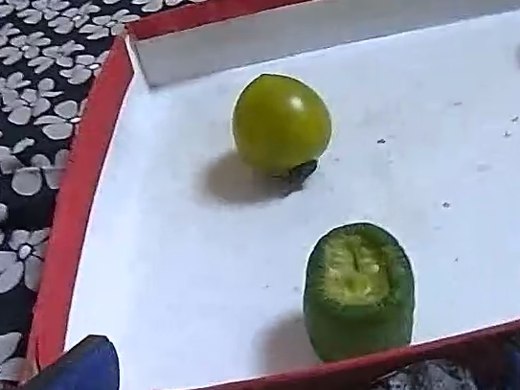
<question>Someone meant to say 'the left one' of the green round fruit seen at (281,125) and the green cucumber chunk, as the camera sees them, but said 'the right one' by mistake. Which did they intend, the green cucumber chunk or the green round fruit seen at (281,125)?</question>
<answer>the green round fruit</answer>
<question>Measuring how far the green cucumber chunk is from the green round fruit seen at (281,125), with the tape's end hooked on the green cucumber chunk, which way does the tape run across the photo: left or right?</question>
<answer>left</answer>
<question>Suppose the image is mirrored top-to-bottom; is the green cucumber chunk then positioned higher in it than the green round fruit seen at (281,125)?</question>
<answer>yes</answer>
